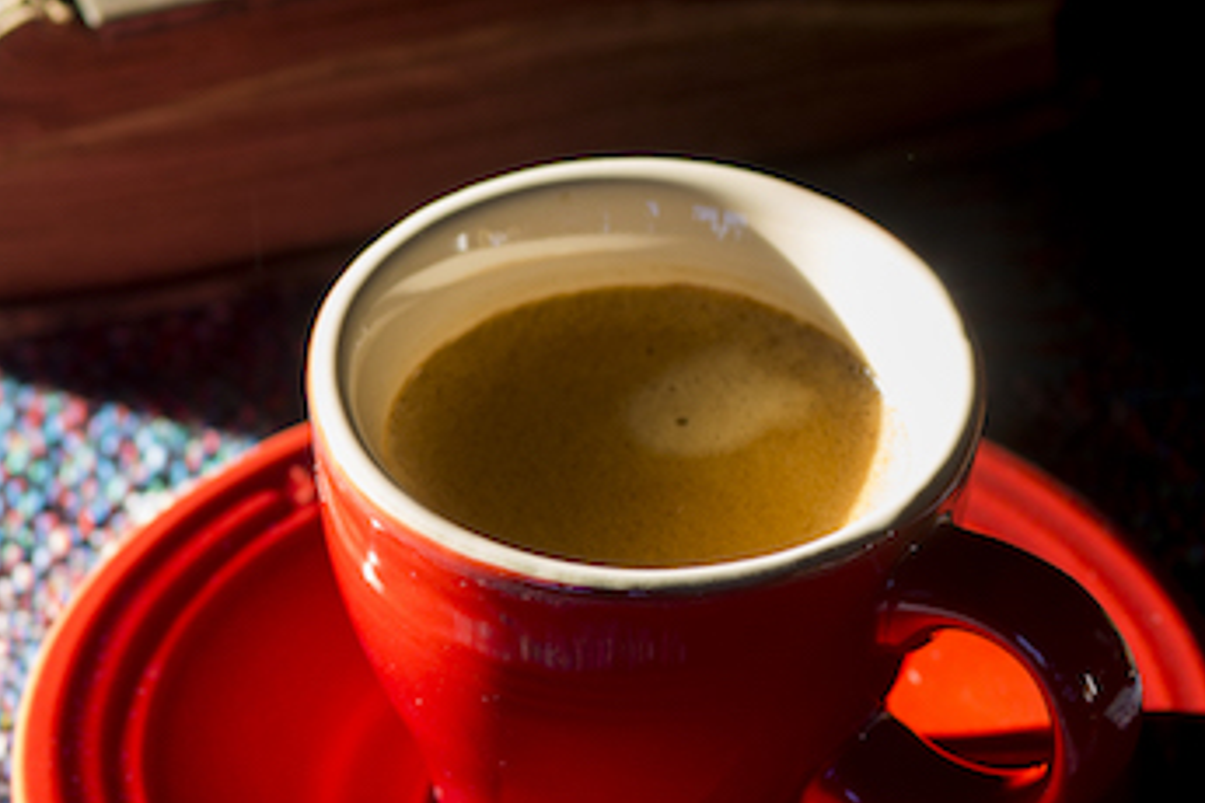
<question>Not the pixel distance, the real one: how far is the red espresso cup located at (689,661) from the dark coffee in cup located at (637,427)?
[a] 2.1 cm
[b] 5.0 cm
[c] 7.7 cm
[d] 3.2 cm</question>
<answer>d</answer>
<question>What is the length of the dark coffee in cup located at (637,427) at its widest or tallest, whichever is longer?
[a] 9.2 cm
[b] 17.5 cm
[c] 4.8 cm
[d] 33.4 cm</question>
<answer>c</answer>
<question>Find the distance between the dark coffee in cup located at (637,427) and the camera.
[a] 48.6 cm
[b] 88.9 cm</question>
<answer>a</answer>
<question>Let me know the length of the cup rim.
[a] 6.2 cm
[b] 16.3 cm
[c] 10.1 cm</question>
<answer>a</answer>
